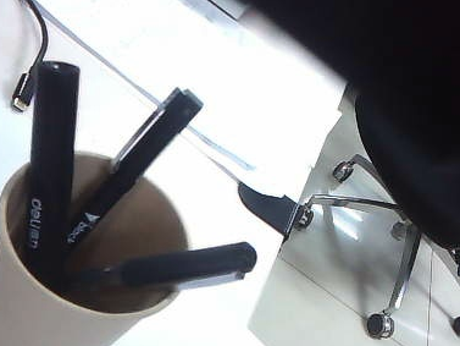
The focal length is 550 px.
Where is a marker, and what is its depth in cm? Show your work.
Pixel: (53, 158)
Opposite edges: (28, 172), (72, 176)
Size in pixels = sqrt((72 - 28)^2 + (176 - 172)^2) = 44 px
True size: about 1.5 cm
Depth = focal length * true size / size in pixels = 550 * 1.5 / 44 = 18.8 cm
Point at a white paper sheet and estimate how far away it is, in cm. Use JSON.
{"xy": [269, 111], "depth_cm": 50.8}
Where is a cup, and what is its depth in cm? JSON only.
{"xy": [35, 338], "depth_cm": 20.2}
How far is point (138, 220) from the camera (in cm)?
23.9
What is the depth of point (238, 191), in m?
0.414
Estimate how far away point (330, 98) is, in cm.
58.8
